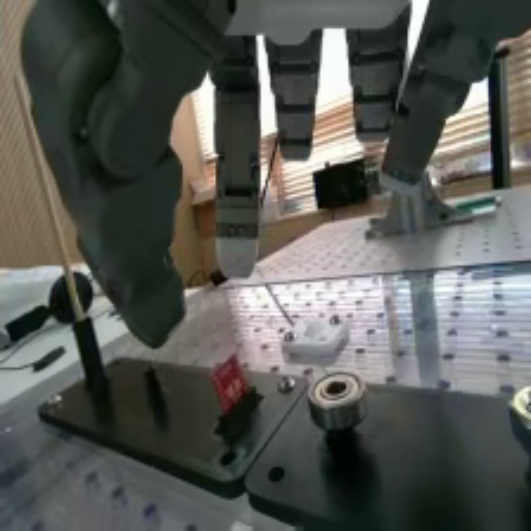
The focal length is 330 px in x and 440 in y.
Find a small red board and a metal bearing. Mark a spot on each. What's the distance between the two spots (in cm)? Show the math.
Small red board: pixel (228, 382), depth ≈ 16.7 cm
Metal bearing: pixel (337, 401), depth ≈ 12.5 cm
Gap in the image plane ≈ 4.8 cm
Depth gap = 16.7 − 12.5 = 4.2 cm
Total distance = √(gap in the image plane² + depth gap²) = √(4.8² + 4.2²) = 6.4 cm
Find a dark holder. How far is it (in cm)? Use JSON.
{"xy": [240, 413], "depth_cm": 16.3}
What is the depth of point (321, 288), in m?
0.345
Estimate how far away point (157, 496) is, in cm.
14.3
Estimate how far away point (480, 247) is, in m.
0.331
